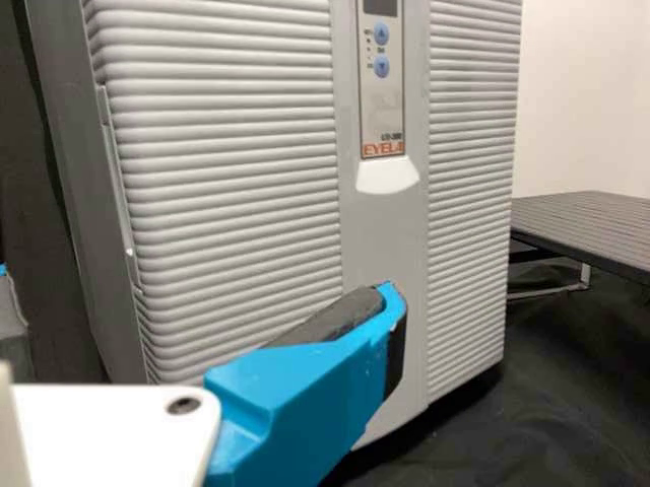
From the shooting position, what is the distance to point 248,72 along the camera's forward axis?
23.9cm

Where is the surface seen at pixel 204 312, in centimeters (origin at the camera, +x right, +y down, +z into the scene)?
(-6.5, 4.0, 25.2)

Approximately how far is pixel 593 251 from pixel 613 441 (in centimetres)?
15.4

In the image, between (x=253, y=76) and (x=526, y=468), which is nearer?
(x=253, y=76)

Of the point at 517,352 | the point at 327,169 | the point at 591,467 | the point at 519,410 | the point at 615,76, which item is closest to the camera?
the point at 327,169

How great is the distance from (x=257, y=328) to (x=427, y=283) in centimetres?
13.8

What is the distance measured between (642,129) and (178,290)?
79.3cm

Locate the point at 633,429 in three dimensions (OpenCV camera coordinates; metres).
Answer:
(0.256, 0.156, 0.376)

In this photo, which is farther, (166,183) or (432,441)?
(432,441)

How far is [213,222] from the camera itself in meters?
0.244

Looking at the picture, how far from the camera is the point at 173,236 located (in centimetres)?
23.5

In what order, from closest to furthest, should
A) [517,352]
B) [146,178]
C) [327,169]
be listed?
[146,178] → [327,169] → [517,352]

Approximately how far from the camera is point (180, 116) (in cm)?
22.6

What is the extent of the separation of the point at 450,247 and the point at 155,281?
216 mm

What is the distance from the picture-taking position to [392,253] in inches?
12.42

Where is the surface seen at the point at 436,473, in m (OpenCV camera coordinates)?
(0.087, 0.177, 0.350)

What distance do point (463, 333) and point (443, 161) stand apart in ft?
0.477

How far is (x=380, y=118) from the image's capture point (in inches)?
11.48

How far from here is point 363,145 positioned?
0.945 feet

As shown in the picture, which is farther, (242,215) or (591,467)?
(591,467)

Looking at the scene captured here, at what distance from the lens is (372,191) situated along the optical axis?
29.4 centimetres

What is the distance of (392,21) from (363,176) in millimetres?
96

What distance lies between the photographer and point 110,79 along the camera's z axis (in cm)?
21.2
